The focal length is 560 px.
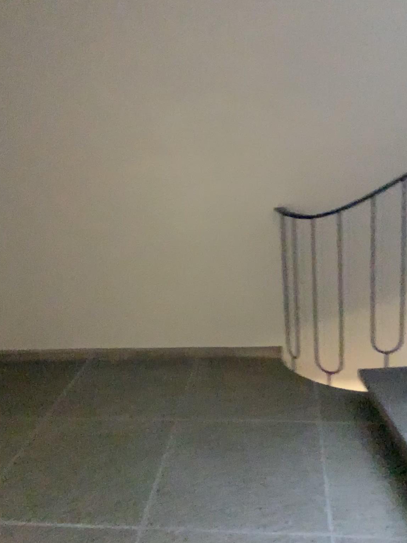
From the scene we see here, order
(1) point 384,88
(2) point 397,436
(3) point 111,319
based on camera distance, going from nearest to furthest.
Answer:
1. (2) point 397,436
2. (1) point 384,88
3. (3) point 111,319

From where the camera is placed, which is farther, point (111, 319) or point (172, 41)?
point (111, 319)

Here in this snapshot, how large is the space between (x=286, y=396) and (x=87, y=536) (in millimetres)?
1251

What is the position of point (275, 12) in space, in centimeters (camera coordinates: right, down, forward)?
(36, -130, 280)

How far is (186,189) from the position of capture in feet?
10.2

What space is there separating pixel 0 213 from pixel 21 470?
155 cm

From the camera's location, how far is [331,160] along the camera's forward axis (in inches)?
117

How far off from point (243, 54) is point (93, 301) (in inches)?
64.6

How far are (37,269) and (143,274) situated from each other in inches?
25.6

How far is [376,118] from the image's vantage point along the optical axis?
9.45 ft

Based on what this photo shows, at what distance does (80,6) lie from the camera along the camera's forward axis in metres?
2.91

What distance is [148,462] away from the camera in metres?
2.40

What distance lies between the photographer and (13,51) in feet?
9.91

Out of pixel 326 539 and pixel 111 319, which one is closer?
pixel 326 539

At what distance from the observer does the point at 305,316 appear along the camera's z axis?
127 inches

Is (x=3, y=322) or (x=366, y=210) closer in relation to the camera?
(x=366, y=210)

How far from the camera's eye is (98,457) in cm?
246

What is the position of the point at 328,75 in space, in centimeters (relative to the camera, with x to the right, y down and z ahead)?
(64, -100, 285)

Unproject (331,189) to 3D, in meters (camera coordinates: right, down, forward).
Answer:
(0.69, -0.44, 3.01)

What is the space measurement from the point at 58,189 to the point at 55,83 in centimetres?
58

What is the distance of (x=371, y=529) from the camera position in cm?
193

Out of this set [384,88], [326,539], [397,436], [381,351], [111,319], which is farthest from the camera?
[111,319]

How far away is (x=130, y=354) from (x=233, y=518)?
5.05ft
